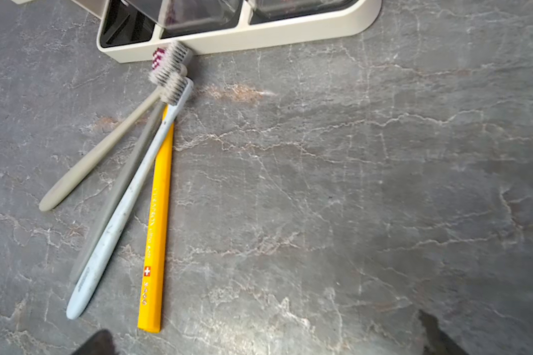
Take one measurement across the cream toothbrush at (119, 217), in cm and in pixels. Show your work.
True span ≈ 18.2 cm
Edge pixels: (73, 319), (184, 76)
Span in pixels = sqrt((184 - 73)^2 + (319 - 76)^2) = 267 px
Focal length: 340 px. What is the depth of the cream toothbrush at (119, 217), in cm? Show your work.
Depth = focal length * true span / span in pixels = 340 * 18.2 / 267 = 23.2 cm
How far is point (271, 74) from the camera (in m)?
0.215
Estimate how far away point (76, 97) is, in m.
0.317
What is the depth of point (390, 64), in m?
0.179
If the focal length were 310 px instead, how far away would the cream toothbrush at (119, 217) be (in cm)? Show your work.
Depth = focal length * true span / span in pixels = 310 * 18.2 / 267 = 21.1 cm
